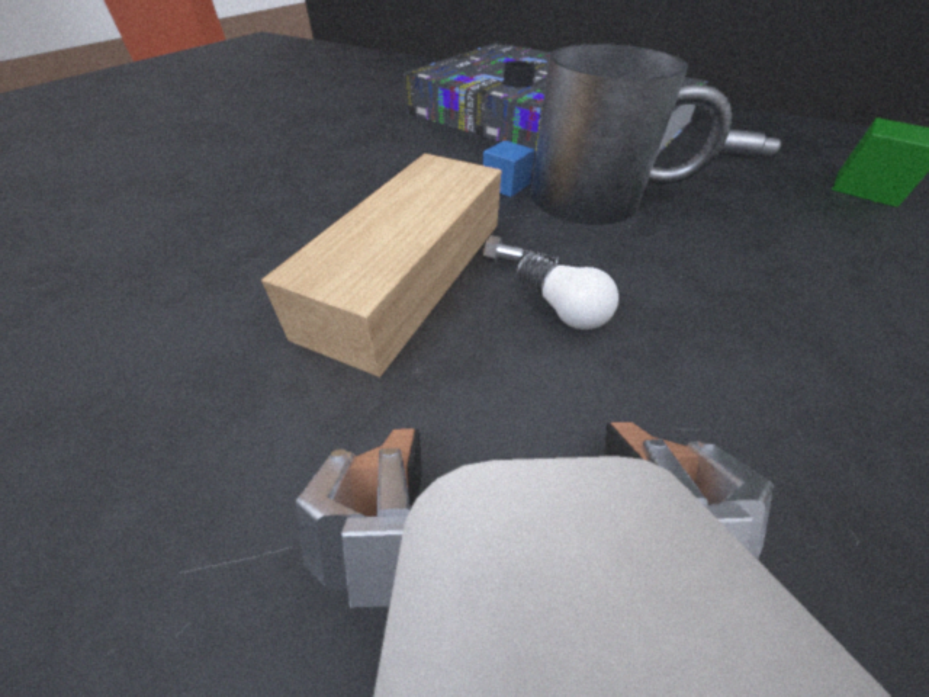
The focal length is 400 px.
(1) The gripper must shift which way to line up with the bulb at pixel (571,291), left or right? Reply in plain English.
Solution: In the photo, the bulb at pixel (571,291) is found to the right of the gripper.
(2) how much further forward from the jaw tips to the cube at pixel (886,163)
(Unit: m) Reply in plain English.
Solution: To be level with the cube at pixel (886,163), the gripper must still advance 0.155 m.
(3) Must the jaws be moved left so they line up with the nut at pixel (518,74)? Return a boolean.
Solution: false
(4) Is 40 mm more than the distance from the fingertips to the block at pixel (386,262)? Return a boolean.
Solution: false
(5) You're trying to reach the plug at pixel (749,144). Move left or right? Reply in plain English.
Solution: To reach the plug at pixel (749,144), the hand has to go right.
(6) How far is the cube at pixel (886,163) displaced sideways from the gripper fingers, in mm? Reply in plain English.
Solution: The lateral offset of the cube at pixel (886,163) from the gripper fingertips is 271 mm right.
